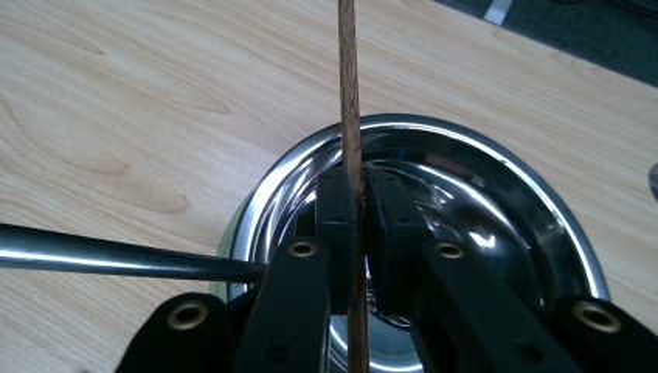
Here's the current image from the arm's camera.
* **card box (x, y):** not found
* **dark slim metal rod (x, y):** 117,257
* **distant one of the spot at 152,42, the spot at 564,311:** the spot at 152,42
